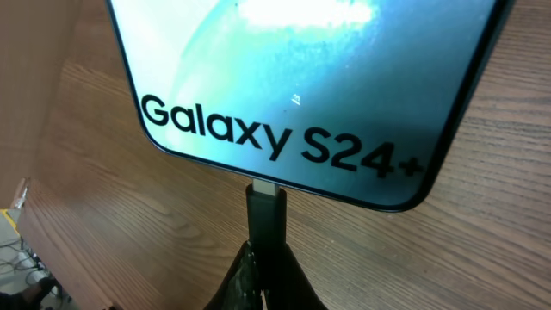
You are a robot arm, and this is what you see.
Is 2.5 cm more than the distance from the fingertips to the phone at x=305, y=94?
no

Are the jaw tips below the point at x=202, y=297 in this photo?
no

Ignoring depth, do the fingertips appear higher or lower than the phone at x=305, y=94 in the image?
lower

